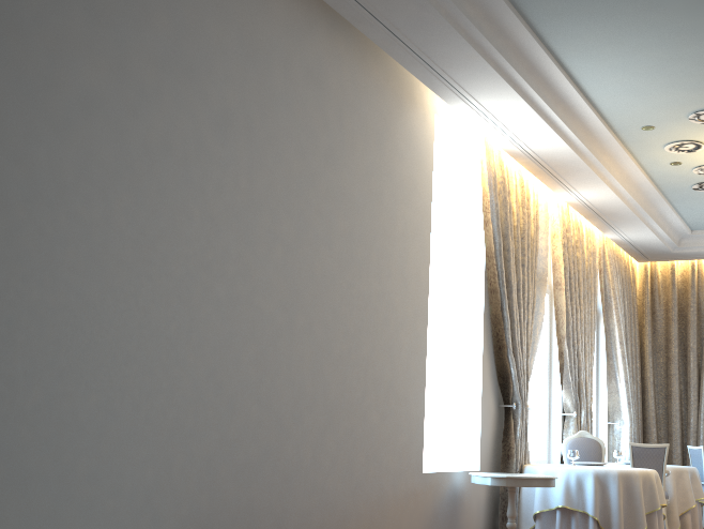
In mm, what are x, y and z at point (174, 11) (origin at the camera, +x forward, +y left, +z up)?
(5624, 1024, 1469)

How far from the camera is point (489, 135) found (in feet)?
30.8

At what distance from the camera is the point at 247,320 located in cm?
611

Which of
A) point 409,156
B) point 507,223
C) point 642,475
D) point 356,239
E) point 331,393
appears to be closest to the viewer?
point 331,393

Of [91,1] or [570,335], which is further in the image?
[570,335]

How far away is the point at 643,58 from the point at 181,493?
524 cm

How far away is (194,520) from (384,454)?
2.43m

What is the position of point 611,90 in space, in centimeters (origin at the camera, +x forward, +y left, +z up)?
(872, -241, 162)

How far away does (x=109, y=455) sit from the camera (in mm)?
4985

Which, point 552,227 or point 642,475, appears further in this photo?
point 552,227

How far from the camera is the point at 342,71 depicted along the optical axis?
735 cm

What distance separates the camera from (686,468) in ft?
38.1

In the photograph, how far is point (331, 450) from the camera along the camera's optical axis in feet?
22.8

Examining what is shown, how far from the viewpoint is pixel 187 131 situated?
5.68 metres

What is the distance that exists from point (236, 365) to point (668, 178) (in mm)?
7315

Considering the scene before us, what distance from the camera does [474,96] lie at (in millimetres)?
8371

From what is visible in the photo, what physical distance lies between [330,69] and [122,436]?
334cm

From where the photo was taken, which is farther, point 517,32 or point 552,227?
point 552,227

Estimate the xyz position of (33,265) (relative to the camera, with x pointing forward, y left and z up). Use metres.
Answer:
(4.62, 1.51, 0.00)

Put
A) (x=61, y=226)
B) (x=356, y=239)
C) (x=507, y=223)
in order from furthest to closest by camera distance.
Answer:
(x=507, y=223)
(x=356, y=239)
(x=61, y=226)

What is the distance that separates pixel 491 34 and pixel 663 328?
30.3 feet

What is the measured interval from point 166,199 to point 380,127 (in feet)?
9.24

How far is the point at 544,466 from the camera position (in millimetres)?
9539
